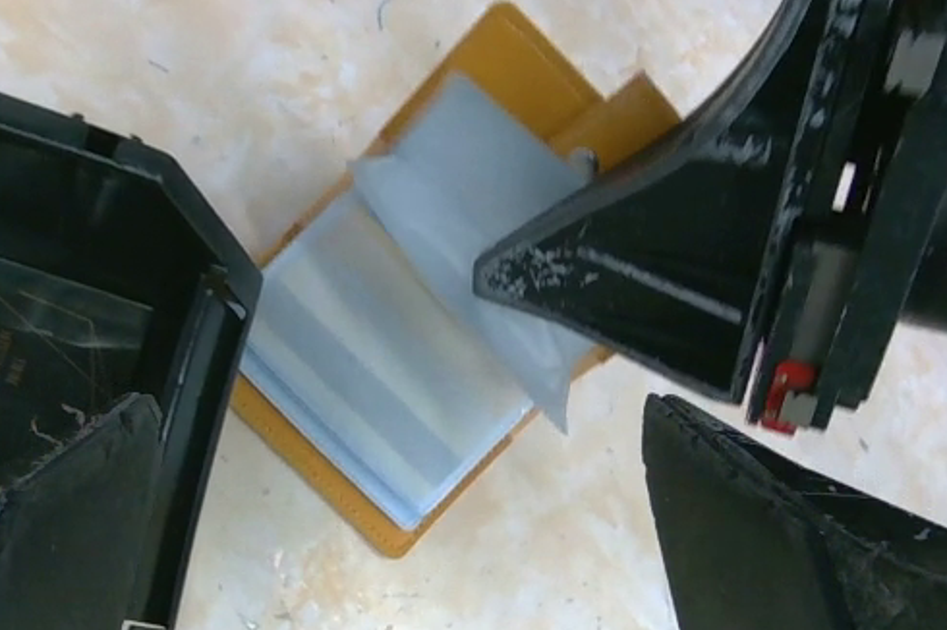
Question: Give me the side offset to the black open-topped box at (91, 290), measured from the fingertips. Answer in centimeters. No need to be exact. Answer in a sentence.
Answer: The side-to-side move that centers the gripper on the black open-topped box at (91, 290) is 10 centimetres left.

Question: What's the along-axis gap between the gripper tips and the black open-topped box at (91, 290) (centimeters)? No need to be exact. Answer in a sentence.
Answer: Measured along the approach axis, the fingertips are short of the black open-topped box at (91, 290) by 9 centimetres.

